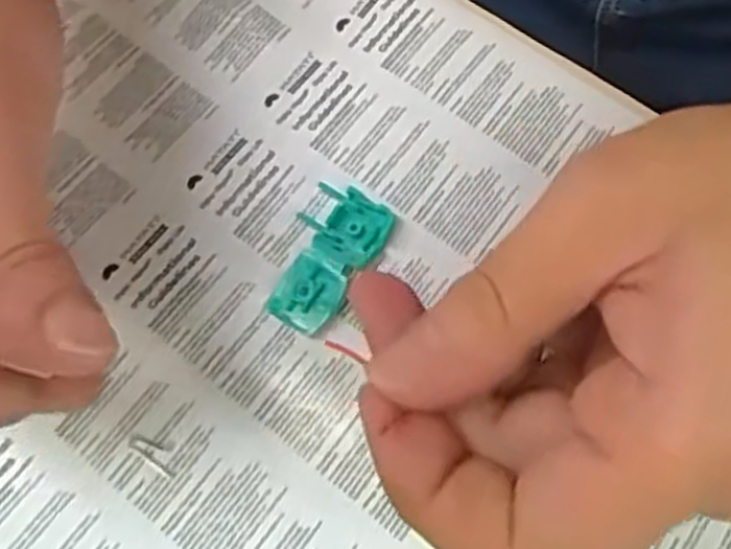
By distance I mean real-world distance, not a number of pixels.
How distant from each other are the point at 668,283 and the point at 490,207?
10.0cm

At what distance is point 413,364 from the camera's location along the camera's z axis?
0.169m

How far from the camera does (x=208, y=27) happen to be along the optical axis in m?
0.274

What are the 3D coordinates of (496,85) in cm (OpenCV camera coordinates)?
(4.3, -6.1, 25.1)

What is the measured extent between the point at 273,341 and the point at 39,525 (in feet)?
0.242

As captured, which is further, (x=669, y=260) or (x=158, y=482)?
(x=158, y=482)

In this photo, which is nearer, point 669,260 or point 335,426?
point 669,260

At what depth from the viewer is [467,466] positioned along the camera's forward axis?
0.534 feet

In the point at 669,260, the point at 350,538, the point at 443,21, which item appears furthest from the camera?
the point at 443,21

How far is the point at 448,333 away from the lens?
167 millimetres

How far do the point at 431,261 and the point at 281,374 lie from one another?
2.07 inches

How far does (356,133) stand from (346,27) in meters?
0.040

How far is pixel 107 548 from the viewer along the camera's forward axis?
0.783 ft

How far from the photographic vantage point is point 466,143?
9.77 inches

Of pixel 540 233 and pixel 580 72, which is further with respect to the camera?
pixel 580 72

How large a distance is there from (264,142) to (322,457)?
0.315 ft

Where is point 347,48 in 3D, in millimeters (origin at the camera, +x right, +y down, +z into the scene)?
(-5, -76, 265)

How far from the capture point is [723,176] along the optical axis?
0.151m

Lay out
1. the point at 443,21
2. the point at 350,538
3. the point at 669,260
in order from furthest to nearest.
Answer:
the point at 443,21 > the point at 350,538 > the point at 669,260

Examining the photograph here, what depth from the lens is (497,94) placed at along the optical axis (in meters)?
0.250

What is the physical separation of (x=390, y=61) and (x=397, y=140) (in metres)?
0.029

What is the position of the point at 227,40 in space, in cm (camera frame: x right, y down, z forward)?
(-4.5, -7.9, 27.1)

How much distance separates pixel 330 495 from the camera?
0.760 ft
